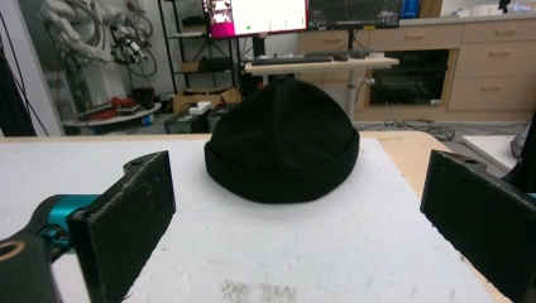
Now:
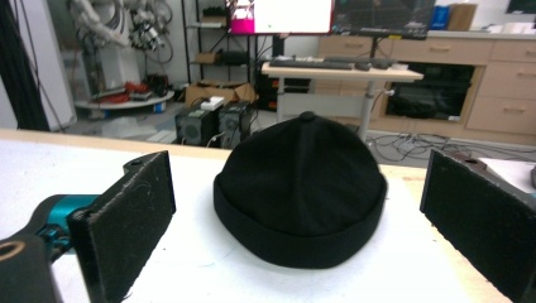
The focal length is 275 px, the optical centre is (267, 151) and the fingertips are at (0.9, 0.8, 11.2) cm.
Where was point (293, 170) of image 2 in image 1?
[271, 122]
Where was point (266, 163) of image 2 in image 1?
[248, 124]
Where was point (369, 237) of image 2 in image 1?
[345, 178]
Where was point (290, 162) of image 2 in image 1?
[269, 117]
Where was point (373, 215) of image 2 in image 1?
[346, 156]
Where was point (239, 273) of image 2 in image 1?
[232, 212]
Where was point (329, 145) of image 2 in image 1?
[303, 103]
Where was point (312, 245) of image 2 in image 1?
[293, 179]
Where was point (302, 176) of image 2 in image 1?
[280, 125]
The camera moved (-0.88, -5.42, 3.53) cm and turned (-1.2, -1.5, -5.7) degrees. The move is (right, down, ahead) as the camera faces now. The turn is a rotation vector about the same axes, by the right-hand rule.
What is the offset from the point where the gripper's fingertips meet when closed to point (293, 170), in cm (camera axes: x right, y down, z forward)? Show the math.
Same point in image 1: (271, 122)
Lens distortion: small
Without the rotation = (271, 122) rotated by (1.2, 1.5, 5.7) degrees = (281, 117)
Shift in y = 117 − 170 = -53 px
Pixels from centre = 117 − 151 = -34 px
Depth = (focal length × move down − pixels from centre × move ahead) / shift = (275 × (-5.42) − (-34) × 3.53) / (-53) = (-1490.5 − (-120.02)) / (-53) = -1370.48 / (-53) = 25.9 cm
Right of the camera = (x − centre x) × depth / focal length = (293 − 267) × 25.9 / 275 = 2.4 cm
Down from the camera = (y − centre y) × depth / focal length = (170 − 151) × 25.9 / 275 = 1.8 cm
Offset = (right, down, depth) − fingertips = (2.4, 1.8, 25.9) − (0.9, 0.8, 11.2) = (1.5, 1.0, 14.7) cm
Between the fingers? no
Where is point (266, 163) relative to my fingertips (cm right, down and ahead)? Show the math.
Same point in image 1: (248, 124)
Lens distortion: small
Without the rotation = (248, 124) rotated by (1.2, 1.5, 5.7) degrees = (258, 117)
Shift in y = 117 − 163 = -46 px
Pixels from centre = 117 − 151 = -34 px
Depth = (focal length × move down − pixels from centre × move ahead) / shift = (275 × (-5.42) − (-34) × 3.53) / (-46) = (-1490.5 − (-120.02)) / (-46) = -1370.48 / (-46) = 29.8 cm
Right of the camera = (x − centre x) × depth / focal length = (266 − 267) × 29.8 / 275 = -0.1 cm
Down from the camera = (y − centre y) × depth / focal length = (163 − 151) × 29.8 / 275 = 1.3 cm
Offset = (right, down, depth) − fingertips = (-0.1, 1.3, 29.8) − (0.9, 0.8, 11.2) = (-1.0, 0.5, 18.6) cm
Between the fingers? no
